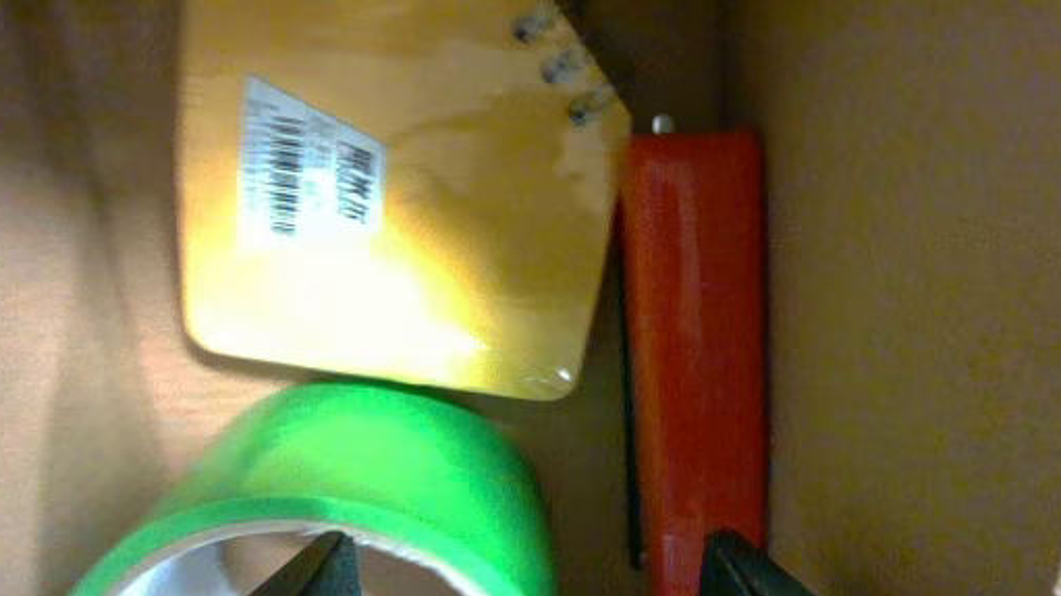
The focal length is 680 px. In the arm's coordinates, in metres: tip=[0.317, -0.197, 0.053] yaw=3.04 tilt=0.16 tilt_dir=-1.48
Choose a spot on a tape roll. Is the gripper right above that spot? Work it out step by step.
Tape roll: at (372, 462)
Going straight down, the gripper lands at: (541, 397)
Offset right in the image ≈ -0.029 m
Offset up in the image ≈ 0.002 m
Image right, in the arm's axes = (cos(yaw), sin(yaw)) = (cos(3.04), sin(3.04)) = (-0.995, 0.101)
Image up, in the arm's axes = (-sin(yaw), cos(yaw)) = (-0.101, -0.995)
Move = offset right × image right + offset up × image up = -0.029 × (-0.995, 0.101) + 0.002 × (-0.101, -0.995) = (0.029, -0.005) m
New position = tip + move = (0.317, -0.197) + (0.029, -0.005) = (0.346, -0.202) m
Distance to move = √(0.029² + (-0.005)²) = 0.029 m
Lined up (within 0.02 m)? 0.029 ≥ 0.02, so no
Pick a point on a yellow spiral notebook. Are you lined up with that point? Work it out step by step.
Yellow spiral notebook: at (403, 115)
Going straight down, the gripper lands at: (541, 397)
Offset right in the image ≈ -0.025 m
Offset up in the image ≈ 0.061 m
Image right, in the arm's axes = (cos(yaw), sin(yaw)) = (cos(3.04), sin(3.04)) = (-0.995, 0.101)
Image up, in the arm's axes = (-sin(yaw), cos(yaw)) = (-0.101, -0.995)
Move = offset right × image right + offset up × image up = -0.025 × (-0.995, 0.101) + 0.061 × (-0.101, -0.995) = (0.019, -0.063) m
New position = tip + move = (0.317, -0.197) + (0.019, -0.063) = (0.336, -0.260) m
Distance to move = √(0.019² + (-0.063)²) = 0.066 m
Lined up (within 0.02 m)? 0.066 ≥ 0.02, so no
